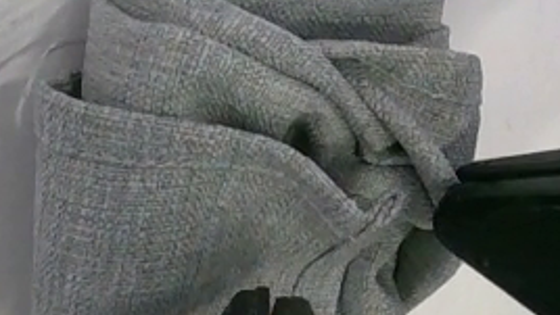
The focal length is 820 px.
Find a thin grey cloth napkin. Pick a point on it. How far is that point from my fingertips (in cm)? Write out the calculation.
Where the fingertips would meet: at (272, 307), depth ≈ 14.9 cm
Thin grey cloth napkin: at (268, 128), depth ≈ 14.3 cm
Ahead = object depth - fingertip depth = 14.3 - 14.9 = -0.6 cm
Right of the fingertips ≈ 0.0 cm
Down from the fingertips ≈ -3.2 cm
Total distance = √(ahead² + right² + down²) = √((-0.6)² + 0.0² + (-3.2)²) = 3.3 cm
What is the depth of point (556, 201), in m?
0.135
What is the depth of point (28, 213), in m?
0.150
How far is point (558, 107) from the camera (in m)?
0.270
